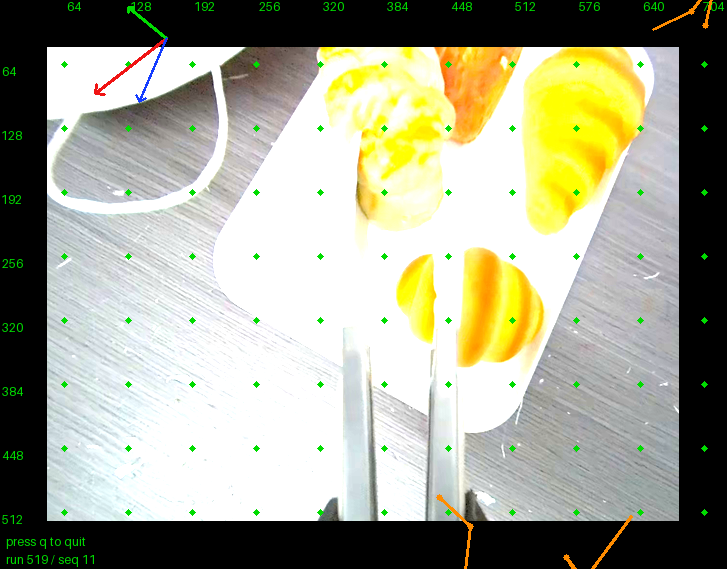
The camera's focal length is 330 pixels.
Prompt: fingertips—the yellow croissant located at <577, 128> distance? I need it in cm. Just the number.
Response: 23.0

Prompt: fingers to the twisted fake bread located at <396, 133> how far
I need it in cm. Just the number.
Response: 12.9

